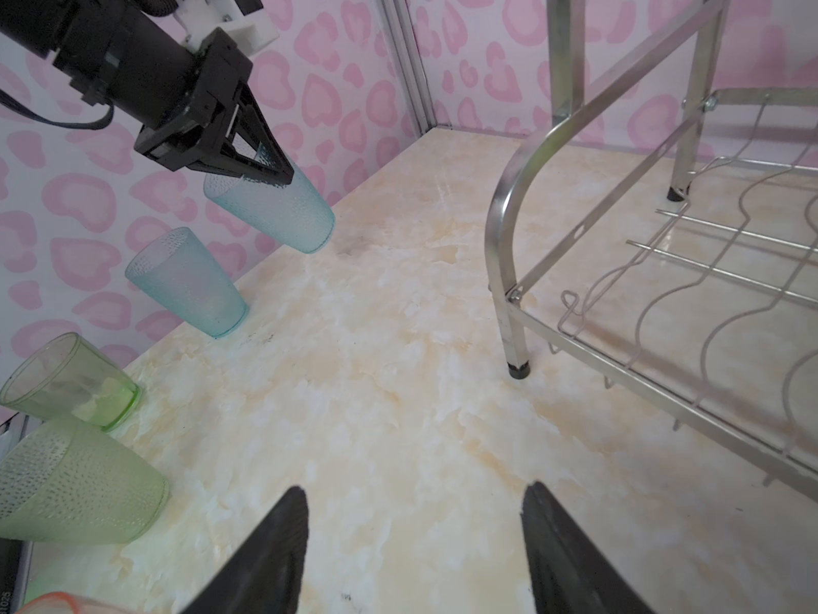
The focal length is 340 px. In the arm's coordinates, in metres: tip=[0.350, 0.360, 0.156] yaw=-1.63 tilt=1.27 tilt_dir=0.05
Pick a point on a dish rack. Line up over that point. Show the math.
Dish rack: at (811, 327)
Where the gripper would land: (496, 590)
Gap right in the image ≈ 0.224 m
Gap up in the image ≈ 0.113 m
Image right, in the arm's axes = (cos(yaw), sin(yaw)) = (cos(-1.63), sin(-1.63)) = (-0.059, -0.998)
Image up, in the arm's axes = (-sin(yaw), cos(yaw)) = (0.998, -0.059)
Move = gap right · image right + gap up · image up = 0.224 · (-0.059, -0.998) + 0.113 · (0.998, -0.059) = (0.100, -0.230) m
Goal = tip + move = (0.350, 0.360) + (0.100, -0.230) = (0.450, 0.130) m
Distance to move = √(0.100² + (-0.230)²) = 0.251 m
Lined up before moving (within 0.02 m)? 0.251 ≥ 0.02, so no
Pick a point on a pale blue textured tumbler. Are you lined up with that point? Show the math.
Pale blue textured tumbler: at (173, 269)
Where the gripper would land: (496, 590)
Gap right in the image ≈ -0.277 m
Gap up in the image ≈ 0.257 m
Image right, in the arm's axes = (cos(yaw), sin(yaw)) = (cos(-1.63), sin(-1.63)) = (-0.059, -0.998)
Image up, in the arm's axes = (-sin(yaw), cos(yaw)) = (0.998, -0.059)
Move = gap right · image right + gap up · image up = -0.277 · (-0.059, -0.998) + 0.257 · (0.998, -0.059) = (0.273, 0.261) m
Goal = tip + move = (0.350, 0.360) + (0.273, 0.261) = (0.623, 0.621) m
Distance to move = √(0.273² + 0.261²) = 0.378 m
Lined up (within 0.02 m)? 0.378 ≥ 0.02, so no
